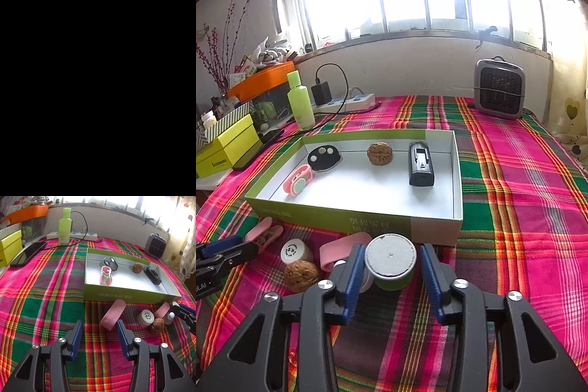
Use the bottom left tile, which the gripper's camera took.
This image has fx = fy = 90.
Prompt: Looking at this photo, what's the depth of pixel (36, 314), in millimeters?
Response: 119

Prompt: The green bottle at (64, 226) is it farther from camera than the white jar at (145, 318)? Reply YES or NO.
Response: YES.

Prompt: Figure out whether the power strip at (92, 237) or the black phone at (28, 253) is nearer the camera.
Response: black phone

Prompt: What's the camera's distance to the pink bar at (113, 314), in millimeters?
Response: 120

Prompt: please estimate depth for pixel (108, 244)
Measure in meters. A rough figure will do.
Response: 0.39

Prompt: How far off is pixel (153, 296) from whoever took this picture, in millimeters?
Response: 154

